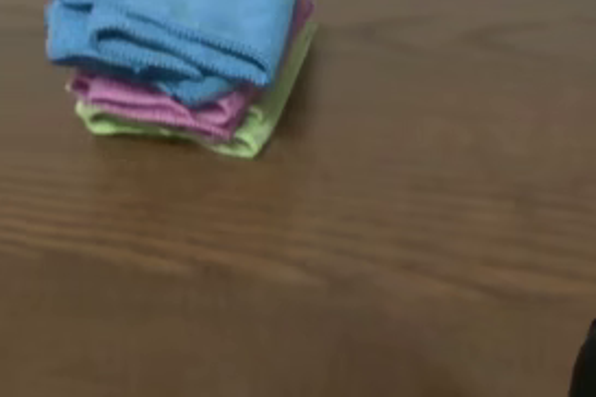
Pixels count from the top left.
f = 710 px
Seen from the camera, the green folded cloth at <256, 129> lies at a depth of 40.5 centimeters.
